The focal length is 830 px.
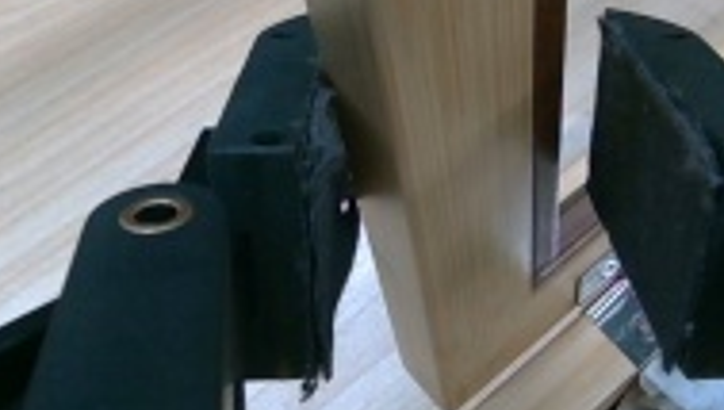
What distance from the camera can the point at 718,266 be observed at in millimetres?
79

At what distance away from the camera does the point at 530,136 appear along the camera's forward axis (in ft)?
0.30

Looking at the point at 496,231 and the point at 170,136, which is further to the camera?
the point at 170,136

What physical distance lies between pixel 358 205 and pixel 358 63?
25mm

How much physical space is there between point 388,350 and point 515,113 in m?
0.13

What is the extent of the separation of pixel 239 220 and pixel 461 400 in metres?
0.07

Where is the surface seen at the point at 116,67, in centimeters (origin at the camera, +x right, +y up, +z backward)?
(-7.6, 4.3, -26.1)

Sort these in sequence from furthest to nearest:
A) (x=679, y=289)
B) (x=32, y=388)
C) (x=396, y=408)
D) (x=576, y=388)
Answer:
(x=396, y=408)
(x=576, y=388)
(x=679, y=289)
(x=32, y=388)

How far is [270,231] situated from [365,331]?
137 millimetres

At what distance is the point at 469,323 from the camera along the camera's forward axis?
0.11 meters

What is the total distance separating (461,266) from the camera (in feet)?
0.33

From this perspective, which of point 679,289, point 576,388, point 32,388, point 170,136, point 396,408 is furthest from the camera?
point 170,136

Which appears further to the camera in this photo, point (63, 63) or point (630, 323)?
point (63, 63)

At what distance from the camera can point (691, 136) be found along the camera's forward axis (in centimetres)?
7.9

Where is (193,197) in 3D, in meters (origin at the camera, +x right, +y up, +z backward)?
(-0.015, 0.001, -0.078)

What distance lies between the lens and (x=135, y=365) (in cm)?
6.1

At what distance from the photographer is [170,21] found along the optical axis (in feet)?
0.88

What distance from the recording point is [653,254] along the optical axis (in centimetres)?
9.2

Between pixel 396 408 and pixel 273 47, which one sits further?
pixel 396 408

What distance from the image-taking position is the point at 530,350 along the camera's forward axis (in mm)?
136

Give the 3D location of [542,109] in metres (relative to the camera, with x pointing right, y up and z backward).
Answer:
(0.020, 0.011, -0.091)

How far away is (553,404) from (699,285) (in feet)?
0.18

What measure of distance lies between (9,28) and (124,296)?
0.23 m
